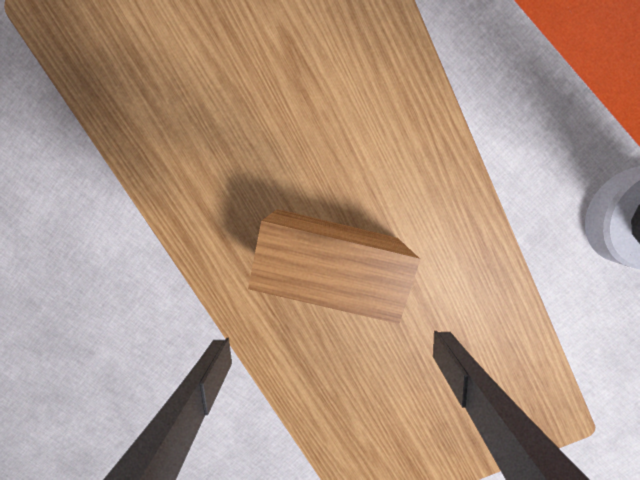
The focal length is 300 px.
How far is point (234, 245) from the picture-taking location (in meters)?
0.289

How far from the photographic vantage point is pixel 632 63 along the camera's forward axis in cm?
97.1

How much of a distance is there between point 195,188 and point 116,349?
0.641 feet

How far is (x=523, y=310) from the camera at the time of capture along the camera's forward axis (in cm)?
29.8

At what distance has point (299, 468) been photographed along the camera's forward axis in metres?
0.348

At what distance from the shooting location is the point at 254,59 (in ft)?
0.832

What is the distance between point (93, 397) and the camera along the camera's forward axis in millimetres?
333

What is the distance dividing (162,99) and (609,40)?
1.361m

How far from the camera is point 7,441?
1.144 ft

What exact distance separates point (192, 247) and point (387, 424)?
27.8 centimetres

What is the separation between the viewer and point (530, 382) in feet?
1.034

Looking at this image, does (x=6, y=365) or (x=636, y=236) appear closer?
(x=636, y=236)

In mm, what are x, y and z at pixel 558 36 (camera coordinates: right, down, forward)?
(755, -644, 959)

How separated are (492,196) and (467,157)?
0.141ft

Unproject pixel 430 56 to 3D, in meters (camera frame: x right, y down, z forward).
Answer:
(0.091, -0.152, 0.250)

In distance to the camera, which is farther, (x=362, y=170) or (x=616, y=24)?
(x=616, y=24)

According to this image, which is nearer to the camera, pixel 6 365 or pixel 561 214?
pixel 561 214
